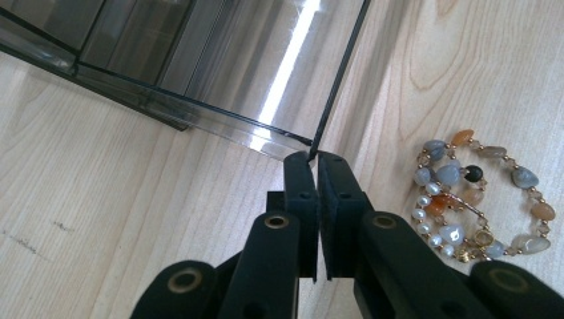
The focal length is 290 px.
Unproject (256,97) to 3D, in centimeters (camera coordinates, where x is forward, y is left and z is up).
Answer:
(16.2, 1.5, 3.5)

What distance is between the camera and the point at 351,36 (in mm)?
157

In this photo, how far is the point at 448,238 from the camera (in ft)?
0.44

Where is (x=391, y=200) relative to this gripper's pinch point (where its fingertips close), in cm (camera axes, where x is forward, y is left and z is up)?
(2.8, -4.4, -1.2)

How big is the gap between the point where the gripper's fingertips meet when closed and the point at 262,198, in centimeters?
4.6

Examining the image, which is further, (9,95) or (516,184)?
(9,95)

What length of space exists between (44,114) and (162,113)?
10.7 cm

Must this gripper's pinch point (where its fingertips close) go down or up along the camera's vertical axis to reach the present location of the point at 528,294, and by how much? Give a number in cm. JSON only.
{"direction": "down", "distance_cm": 1.7}

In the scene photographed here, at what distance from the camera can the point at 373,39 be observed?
154 millimetres

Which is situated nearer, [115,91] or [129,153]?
[115,91]

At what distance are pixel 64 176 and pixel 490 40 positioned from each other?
252 mm

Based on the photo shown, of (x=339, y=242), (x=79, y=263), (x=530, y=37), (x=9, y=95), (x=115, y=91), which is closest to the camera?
(x=339, y=242)

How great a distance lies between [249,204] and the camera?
15.4 cm

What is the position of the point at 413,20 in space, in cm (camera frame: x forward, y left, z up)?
(15.2, -6.9, 7.4)

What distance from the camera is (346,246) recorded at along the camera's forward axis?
79 millimetres

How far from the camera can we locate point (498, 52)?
142 millimetres

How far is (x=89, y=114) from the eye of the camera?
0.594 feet

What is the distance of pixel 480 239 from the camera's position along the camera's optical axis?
5.11 inches

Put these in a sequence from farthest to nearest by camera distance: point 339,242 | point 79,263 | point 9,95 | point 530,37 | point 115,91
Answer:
point 9,95 → point 79,263 → point 530,37 → point 115,91 → point 339,242

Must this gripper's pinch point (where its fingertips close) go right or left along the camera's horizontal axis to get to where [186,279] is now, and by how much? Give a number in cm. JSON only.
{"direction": "left", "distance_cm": 2.8}

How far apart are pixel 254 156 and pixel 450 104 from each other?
103mm

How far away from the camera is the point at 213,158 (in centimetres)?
16.1

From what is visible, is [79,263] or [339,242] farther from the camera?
[79,263]

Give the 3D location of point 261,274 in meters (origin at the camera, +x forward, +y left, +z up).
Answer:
(0.055, 0.004, -0.022)

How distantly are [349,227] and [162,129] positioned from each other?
133 millimetres

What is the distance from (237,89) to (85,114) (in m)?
0.10

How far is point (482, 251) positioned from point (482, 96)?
0.07 meters
